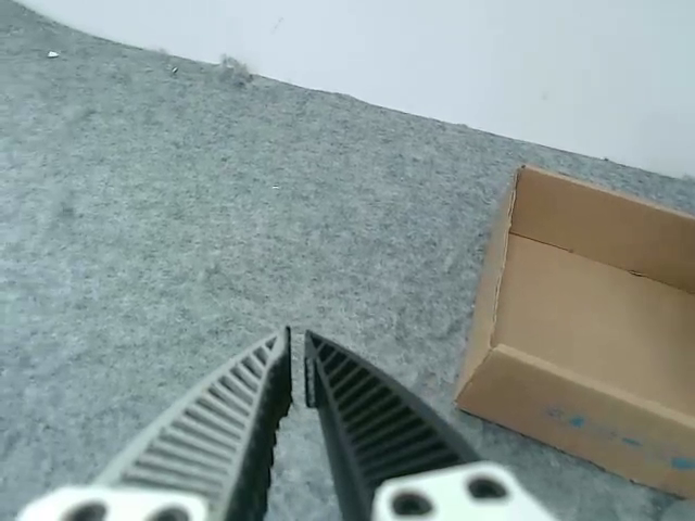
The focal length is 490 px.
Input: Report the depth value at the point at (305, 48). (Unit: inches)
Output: 17.1 inches
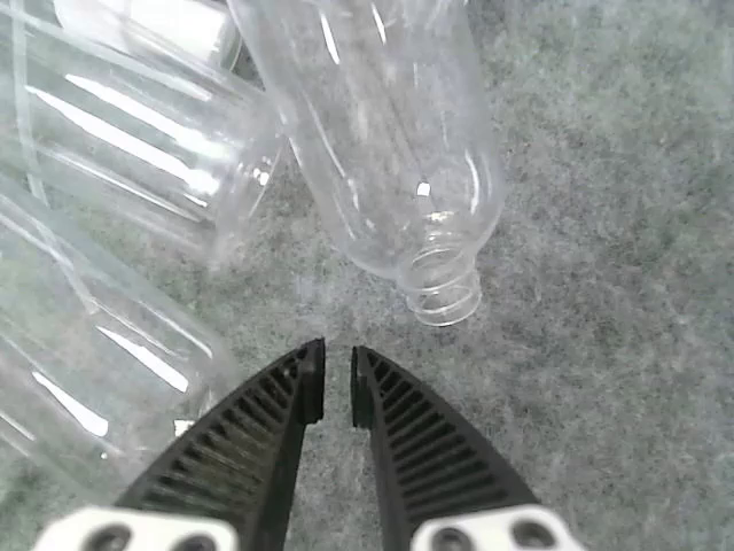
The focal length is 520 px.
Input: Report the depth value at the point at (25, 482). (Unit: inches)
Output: 5.5 inches
